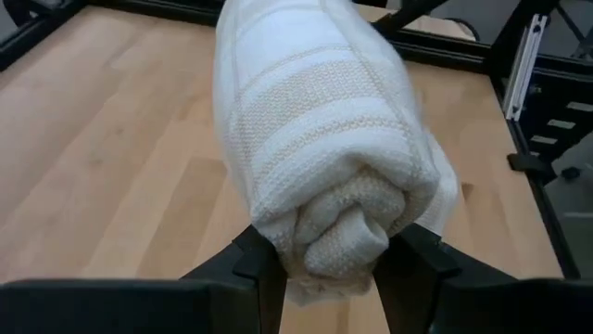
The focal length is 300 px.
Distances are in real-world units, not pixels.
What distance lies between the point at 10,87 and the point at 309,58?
0.504 m

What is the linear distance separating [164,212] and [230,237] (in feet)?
0.245

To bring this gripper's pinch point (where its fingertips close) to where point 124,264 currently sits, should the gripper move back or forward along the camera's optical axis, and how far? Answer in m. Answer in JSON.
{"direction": "forward", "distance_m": 0.166}

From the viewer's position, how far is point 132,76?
43.1 cm

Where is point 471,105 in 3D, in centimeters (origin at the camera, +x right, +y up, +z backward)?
(26.9, 10.2, -46.6)

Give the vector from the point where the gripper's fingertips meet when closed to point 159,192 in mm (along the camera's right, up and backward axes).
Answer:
(-161, -5, -214)

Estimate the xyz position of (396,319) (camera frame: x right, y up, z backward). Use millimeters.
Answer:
(26, -40, -80)

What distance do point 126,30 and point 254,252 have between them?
1.879 feet

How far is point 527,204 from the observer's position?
0.360 m

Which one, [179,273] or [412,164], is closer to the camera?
[412,164]

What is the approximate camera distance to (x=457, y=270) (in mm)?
61

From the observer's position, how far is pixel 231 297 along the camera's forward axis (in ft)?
0.141

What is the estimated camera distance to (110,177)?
32.9 centimetres

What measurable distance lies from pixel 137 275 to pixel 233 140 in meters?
0.248

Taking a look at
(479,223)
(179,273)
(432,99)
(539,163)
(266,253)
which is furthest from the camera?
(432,99)

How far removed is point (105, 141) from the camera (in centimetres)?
35.8

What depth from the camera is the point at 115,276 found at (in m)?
0.268

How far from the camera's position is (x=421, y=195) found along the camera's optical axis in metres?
0.074

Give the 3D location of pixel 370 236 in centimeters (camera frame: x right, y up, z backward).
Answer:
(1.7, -1.6, -7.4)

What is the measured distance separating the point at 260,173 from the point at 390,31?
1.662 feet

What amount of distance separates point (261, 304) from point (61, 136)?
41.0 centimetres

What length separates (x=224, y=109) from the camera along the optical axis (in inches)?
3.64

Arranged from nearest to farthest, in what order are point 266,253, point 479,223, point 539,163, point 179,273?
point 266,253 < point 179,273 < point 479,223 < point 539,163

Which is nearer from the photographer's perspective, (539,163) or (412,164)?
(412,164)

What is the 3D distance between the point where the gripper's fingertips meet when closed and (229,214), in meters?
0.224

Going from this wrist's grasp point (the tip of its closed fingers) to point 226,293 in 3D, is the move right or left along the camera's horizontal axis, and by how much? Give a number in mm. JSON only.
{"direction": "left", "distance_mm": 20}

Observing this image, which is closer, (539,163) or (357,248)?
(357,248)
